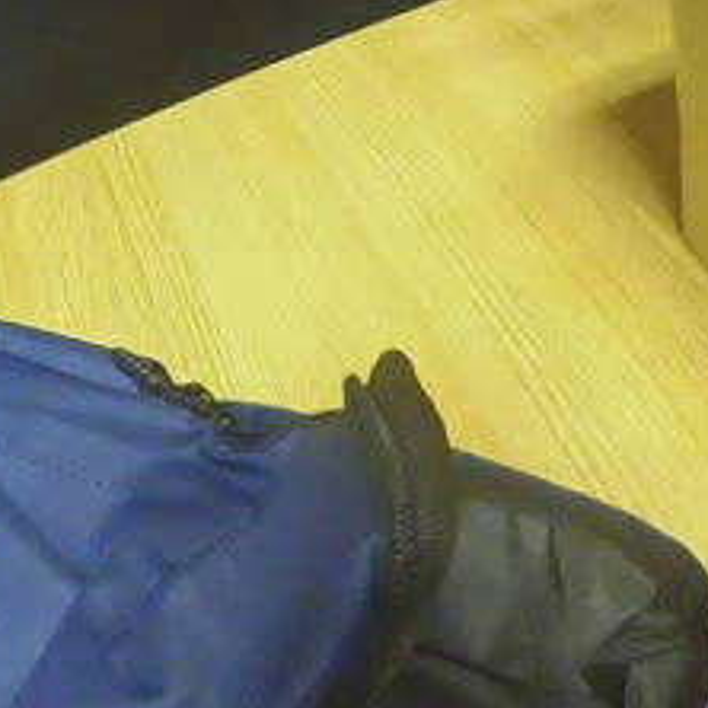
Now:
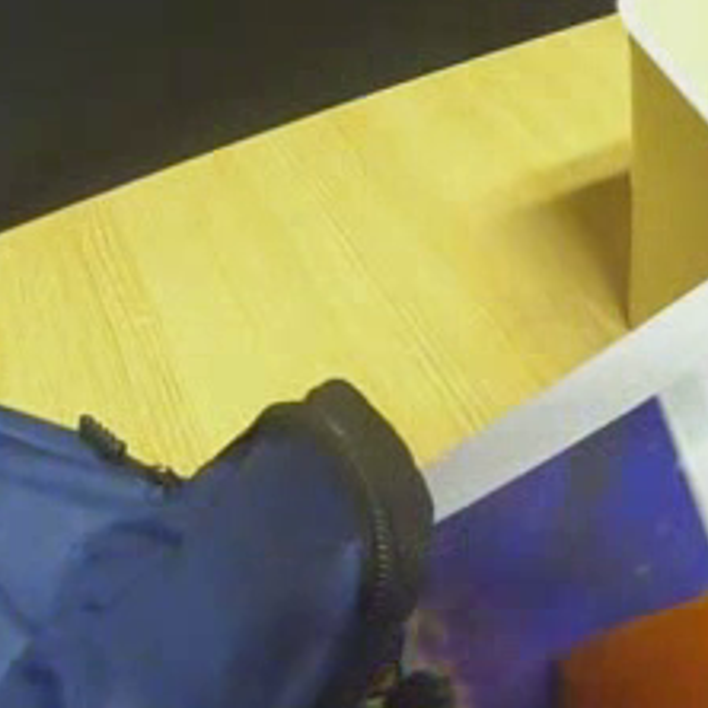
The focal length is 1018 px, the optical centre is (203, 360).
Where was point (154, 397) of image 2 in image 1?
[185, 327]
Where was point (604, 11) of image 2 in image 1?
out of view
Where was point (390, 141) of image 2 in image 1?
[423, 57]
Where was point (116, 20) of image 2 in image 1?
out of view
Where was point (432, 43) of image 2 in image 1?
out of view
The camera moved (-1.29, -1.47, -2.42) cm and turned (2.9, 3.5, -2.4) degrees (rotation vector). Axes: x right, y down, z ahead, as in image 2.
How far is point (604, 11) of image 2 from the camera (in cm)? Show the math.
In image 1: out of view, so can't triangulate
Depth: about 61.2 cm
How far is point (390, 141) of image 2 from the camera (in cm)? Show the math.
In image 1: (423, 57)
Lens distortion: too large to triangulate
Depth: about 59.6 cm
